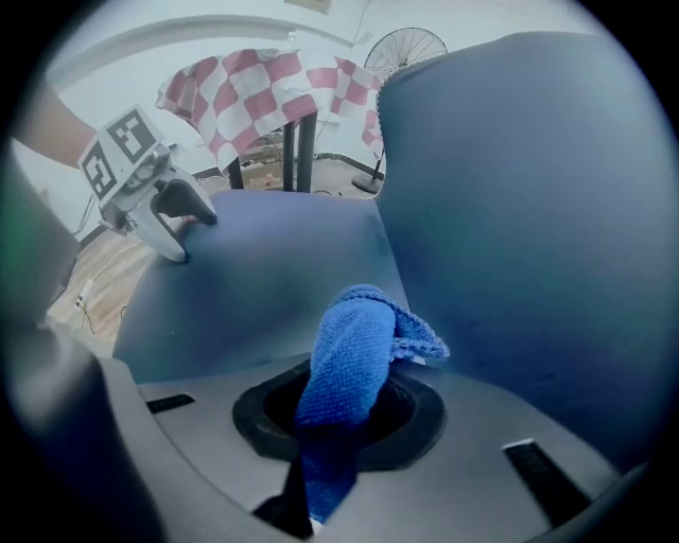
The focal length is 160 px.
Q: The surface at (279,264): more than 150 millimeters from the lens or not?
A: Yes
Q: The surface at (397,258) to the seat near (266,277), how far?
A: About 176 millimeters
